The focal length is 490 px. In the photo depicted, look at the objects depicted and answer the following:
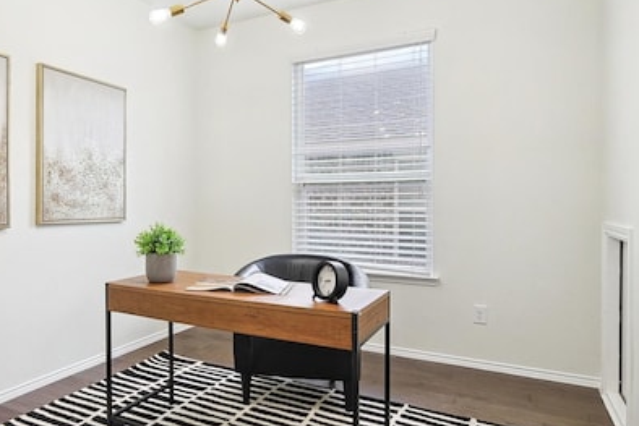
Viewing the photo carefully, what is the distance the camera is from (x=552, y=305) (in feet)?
11.5

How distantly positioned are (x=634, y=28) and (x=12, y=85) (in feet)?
10.7

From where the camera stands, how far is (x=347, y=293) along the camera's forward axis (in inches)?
85.3

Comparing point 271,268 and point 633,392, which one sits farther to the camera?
point 271,268

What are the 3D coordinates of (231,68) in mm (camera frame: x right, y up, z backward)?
(-806, 1305, -4351)

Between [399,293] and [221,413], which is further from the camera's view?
[399,293]

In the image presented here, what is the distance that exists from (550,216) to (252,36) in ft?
8.84

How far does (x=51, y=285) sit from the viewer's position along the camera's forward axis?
302 centimetres

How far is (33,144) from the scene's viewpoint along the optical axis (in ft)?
9.35

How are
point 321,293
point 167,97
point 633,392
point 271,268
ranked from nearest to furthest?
point 321,293 < point 633,392 < point 271,268 < point 167,97

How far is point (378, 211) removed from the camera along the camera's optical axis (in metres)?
3.92

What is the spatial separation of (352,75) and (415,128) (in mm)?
662

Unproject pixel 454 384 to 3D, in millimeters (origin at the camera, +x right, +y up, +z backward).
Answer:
(830, -1086, -3367)

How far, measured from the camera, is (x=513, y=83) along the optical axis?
3.53m

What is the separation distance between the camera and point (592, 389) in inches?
134

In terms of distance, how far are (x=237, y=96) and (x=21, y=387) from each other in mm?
2824

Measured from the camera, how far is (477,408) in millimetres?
3008

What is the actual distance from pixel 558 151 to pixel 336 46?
5.70ft

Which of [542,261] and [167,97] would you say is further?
[167,97]

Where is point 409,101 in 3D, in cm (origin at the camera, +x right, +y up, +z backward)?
(64, 83, -380)

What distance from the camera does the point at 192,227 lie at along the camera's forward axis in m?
4.49

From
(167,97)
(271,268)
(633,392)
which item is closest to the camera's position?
(633,392)

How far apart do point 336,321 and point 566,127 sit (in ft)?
7.81
